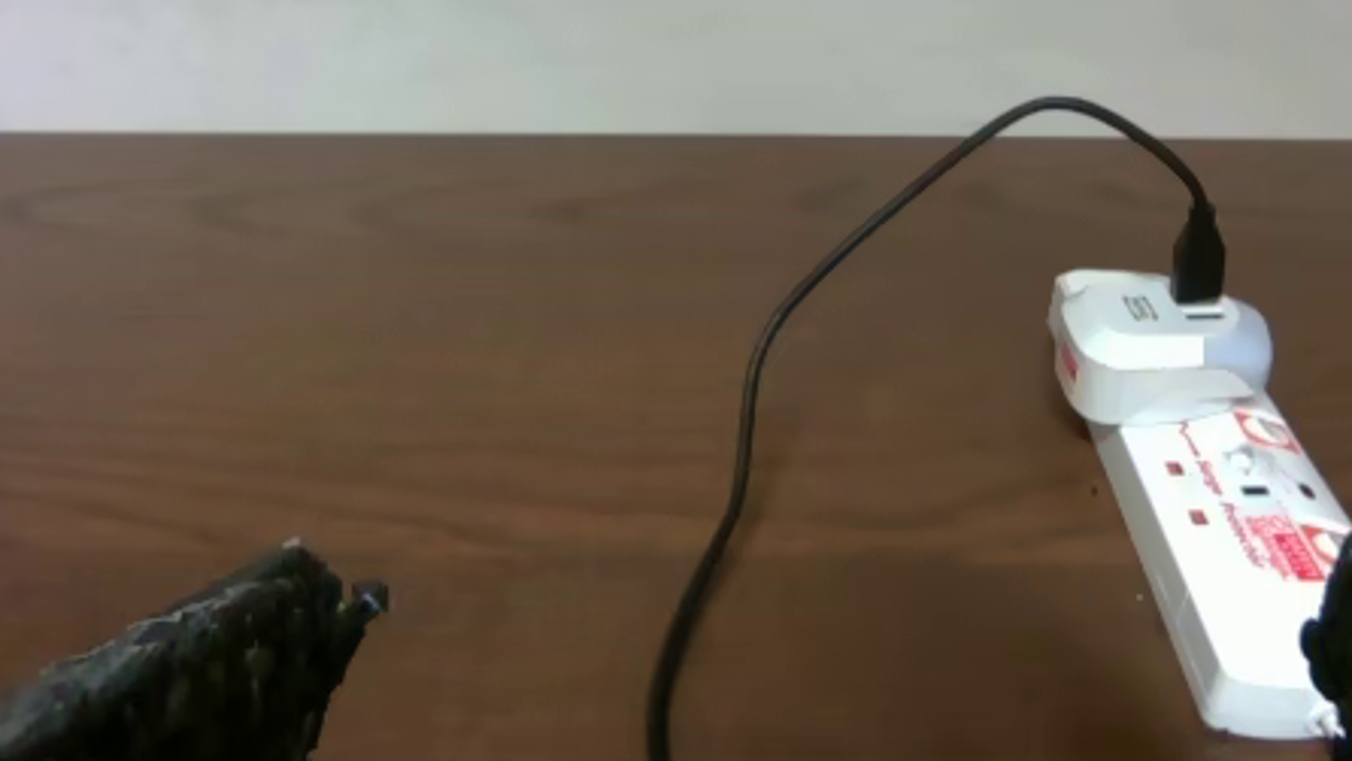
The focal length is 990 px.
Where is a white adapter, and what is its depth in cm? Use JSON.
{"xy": [1235, 522], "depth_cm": 29.8}
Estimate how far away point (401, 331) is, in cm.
44.1
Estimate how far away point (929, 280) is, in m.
0.470
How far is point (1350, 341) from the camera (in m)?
0.434
